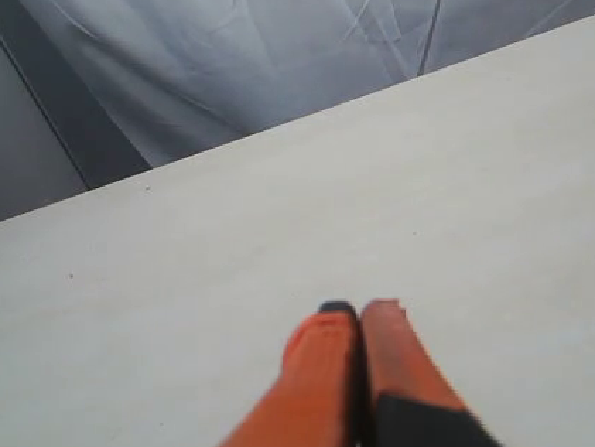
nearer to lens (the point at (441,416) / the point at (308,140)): point at (441,416)
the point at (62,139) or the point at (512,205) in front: point at (512,205)
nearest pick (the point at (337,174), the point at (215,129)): point at (337,174)
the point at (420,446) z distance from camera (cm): 7.6
